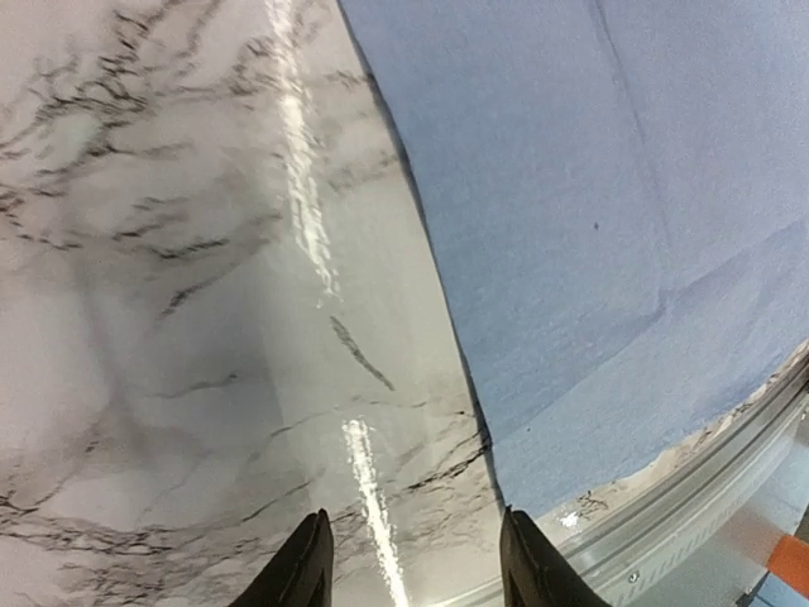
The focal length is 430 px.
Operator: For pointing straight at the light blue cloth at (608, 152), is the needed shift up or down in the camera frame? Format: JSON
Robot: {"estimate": "up"}
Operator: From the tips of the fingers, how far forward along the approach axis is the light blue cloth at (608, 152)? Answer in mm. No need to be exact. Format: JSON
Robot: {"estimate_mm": 81}
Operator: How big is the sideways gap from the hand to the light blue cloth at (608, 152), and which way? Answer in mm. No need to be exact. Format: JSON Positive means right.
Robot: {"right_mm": 68}
